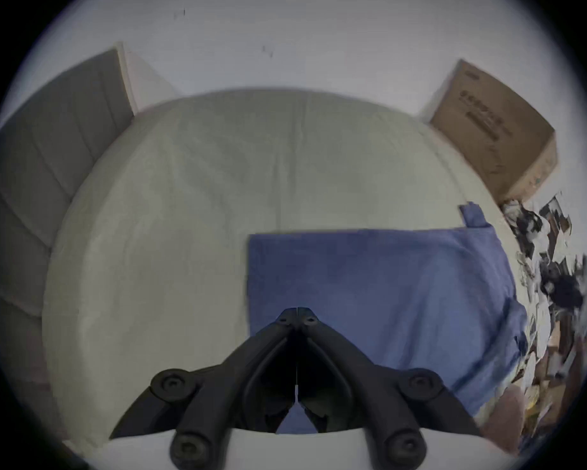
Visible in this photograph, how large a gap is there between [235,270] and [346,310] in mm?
139

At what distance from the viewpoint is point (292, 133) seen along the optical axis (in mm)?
391

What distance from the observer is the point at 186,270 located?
0.647ft

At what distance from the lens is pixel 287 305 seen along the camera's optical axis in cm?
19.1

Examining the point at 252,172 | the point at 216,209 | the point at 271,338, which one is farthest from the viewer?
the point at 252,172

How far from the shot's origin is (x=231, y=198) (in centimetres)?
26.3

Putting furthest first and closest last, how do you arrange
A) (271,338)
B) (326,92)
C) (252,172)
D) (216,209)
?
(326,92)
(252,172)
(216,209)
(271,338)

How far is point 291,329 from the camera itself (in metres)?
0.086

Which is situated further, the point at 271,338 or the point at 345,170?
the point at 345,170

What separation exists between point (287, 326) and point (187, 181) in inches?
11.75

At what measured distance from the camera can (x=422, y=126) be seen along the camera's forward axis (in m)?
0.685

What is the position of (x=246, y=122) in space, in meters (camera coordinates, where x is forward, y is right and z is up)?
(0.407, -0.125, 0.294)

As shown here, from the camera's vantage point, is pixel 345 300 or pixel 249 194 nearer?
pixel 345 300

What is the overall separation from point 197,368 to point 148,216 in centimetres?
23.5

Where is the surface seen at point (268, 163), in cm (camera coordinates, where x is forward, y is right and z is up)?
(31.7, -4.6, 13.3)

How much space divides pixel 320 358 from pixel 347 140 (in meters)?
0.466

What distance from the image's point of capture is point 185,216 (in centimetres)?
23.8

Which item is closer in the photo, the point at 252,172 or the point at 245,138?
the point at 252,172

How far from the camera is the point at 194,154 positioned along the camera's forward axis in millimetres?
321

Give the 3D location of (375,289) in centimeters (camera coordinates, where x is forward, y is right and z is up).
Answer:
(21.0, 10.5, -7.0)

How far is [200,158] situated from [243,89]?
1.676 ft

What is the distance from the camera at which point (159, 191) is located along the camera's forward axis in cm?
26.0

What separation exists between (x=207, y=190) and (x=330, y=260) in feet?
0.718
